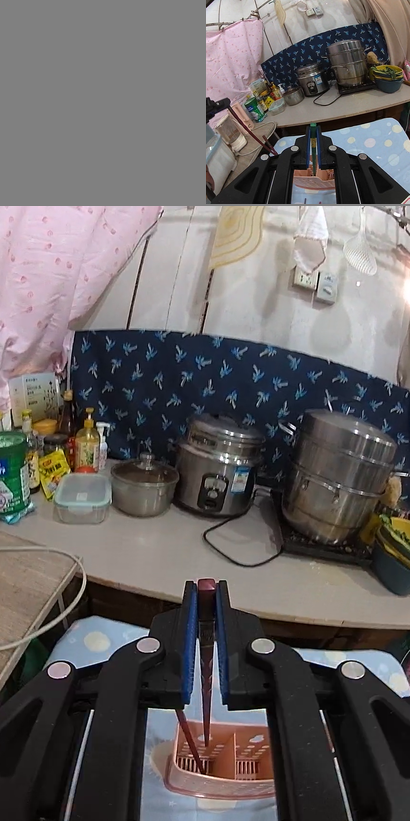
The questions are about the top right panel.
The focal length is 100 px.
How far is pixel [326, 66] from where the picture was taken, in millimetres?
945 mm
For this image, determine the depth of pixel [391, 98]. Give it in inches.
16.2 in
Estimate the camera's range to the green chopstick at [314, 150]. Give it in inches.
4.5 in
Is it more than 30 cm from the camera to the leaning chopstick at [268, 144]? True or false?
false
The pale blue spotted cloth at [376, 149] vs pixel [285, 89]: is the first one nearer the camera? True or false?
true
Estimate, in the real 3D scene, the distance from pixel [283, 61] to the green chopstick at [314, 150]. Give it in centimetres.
107.1 cm
